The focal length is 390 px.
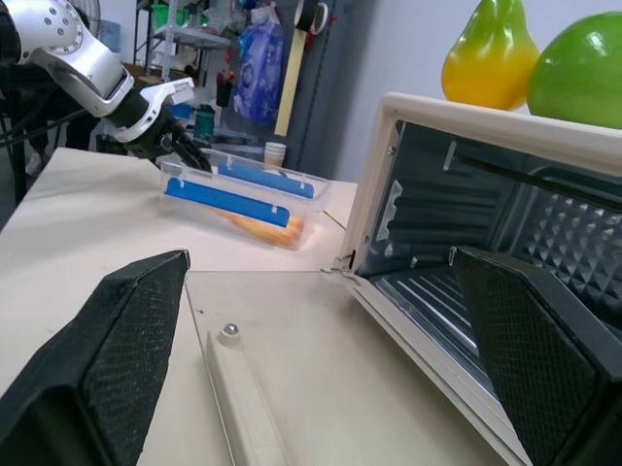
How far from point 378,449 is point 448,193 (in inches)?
9.13

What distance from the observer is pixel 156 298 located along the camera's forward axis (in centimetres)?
8.1

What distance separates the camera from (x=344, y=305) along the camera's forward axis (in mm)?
366

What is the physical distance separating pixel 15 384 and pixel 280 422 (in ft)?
0.636

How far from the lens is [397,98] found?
288mm

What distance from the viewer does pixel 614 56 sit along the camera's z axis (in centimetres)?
20.4

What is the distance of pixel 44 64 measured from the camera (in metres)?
0.380

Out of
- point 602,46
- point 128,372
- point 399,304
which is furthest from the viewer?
point 399,304

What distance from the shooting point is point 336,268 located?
34.3 centimetres

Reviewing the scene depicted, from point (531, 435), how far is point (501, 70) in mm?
264

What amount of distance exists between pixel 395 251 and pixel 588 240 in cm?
18.6

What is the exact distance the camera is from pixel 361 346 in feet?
1.011

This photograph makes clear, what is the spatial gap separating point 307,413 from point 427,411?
0.080 meters

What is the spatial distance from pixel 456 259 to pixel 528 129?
0.148 m

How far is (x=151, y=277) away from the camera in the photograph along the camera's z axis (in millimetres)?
79

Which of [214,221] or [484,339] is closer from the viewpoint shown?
[484,339]

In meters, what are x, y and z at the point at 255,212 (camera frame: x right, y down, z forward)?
(-0.056, -0.023, 0.428)

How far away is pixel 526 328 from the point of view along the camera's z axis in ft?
0.230

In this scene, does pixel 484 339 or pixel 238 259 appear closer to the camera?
pixel 484 339

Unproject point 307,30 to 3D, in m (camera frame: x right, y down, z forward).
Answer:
(0.005, -0.539, 1.015)

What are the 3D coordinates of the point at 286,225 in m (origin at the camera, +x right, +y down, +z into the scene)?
(-0.022, -0.007, 0.428)

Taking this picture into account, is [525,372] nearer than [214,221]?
Yes

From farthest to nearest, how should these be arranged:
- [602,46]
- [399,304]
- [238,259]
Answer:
1. [238,259]
2. [399,304]
3. [602,46]
